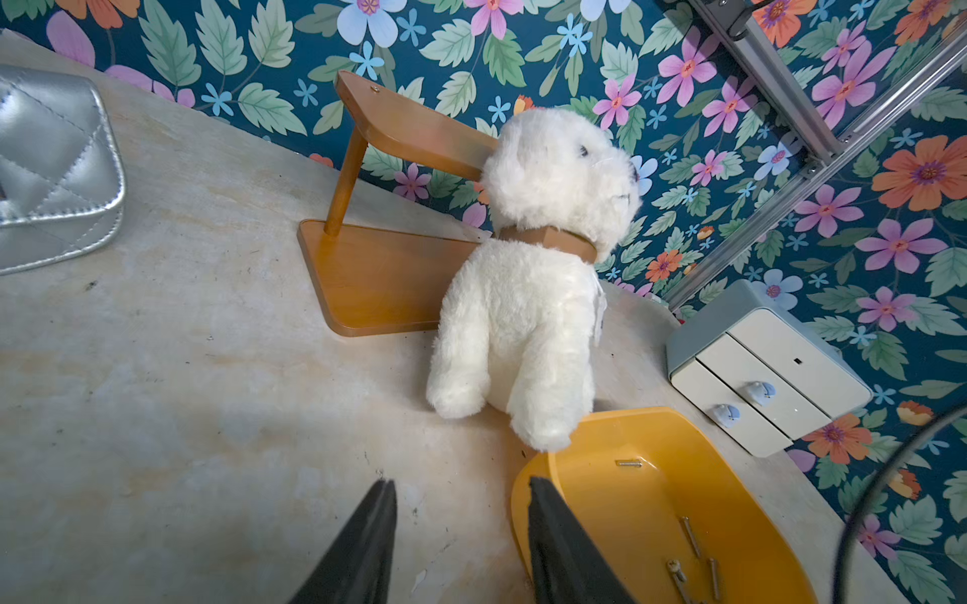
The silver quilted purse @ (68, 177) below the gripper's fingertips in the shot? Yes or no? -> no
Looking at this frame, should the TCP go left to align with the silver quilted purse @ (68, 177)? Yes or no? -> yes
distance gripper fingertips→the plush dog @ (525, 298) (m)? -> 0.156 meters
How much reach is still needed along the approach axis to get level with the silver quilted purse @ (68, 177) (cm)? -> 13.1 centimeters
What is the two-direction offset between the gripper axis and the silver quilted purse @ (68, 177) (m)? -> 0.219 meters left, 0.062 meters up
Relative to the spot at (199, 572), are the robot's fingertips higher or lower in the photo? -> higher
